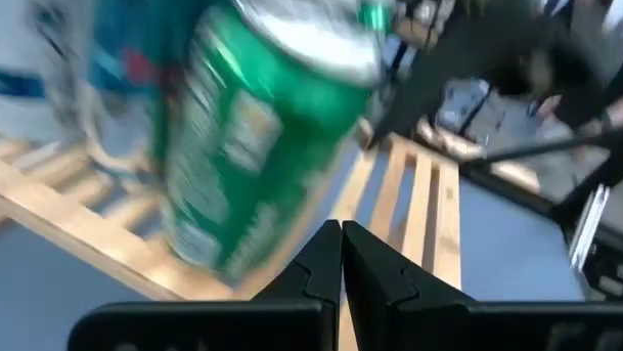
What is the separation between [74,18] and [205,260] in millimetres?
125

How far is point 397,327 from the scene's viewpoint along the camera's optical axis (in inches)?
2.27

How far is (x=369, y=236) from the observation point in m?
0.090

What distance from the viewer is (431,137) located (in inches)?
29.14

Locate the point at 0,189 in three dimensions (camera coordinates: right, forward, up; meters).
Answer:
(-0.159, 0.167, -0.007)

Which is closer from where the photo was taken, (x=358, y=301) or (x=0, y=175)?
(x=358, y=301)

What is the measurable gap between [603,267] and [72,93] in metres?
0.945

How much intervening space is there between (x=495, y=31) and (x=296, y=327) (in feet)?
0.555

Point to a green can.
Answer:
[257, 143]

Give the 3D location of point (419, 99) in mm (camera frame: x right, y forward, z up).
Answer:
(52, 158, 36)

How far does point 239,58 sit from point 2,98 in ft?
0.475

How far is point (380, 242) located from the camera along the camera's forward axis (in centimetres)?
8.7

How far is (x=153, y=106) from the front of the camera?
16.0cm

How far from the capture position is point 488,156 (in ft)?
2.264

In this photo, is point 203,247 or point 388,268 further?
point 203,247

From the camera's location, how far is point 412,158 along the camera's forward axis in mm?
353

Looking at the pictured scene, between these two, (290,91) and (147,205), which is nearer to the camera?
(290,91)

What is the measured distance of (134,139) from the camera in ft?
0.557
